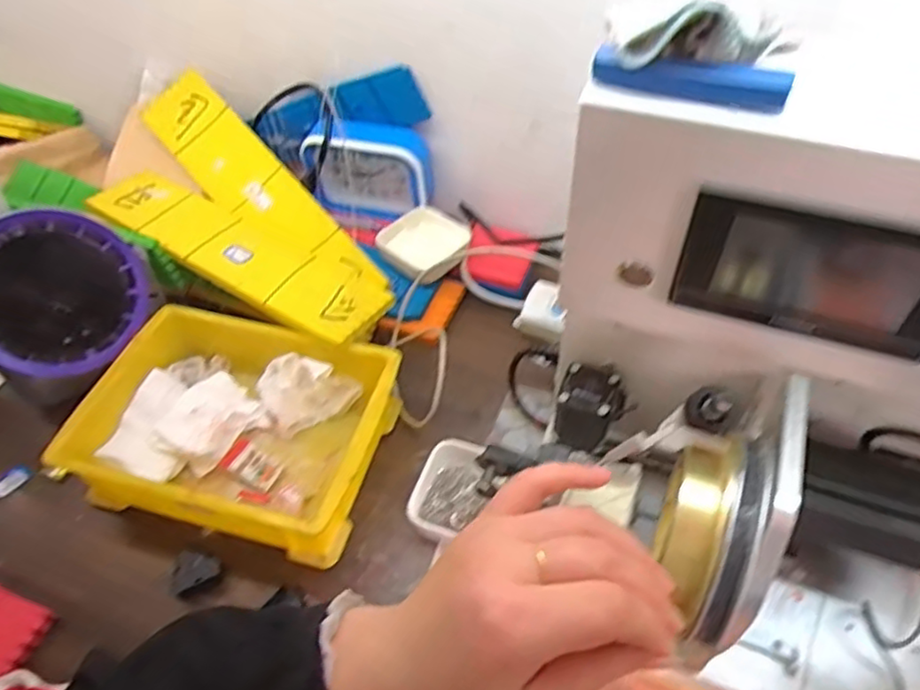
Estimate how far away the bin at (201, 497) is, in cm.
56.7
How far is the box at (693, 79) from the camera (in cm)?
31.6
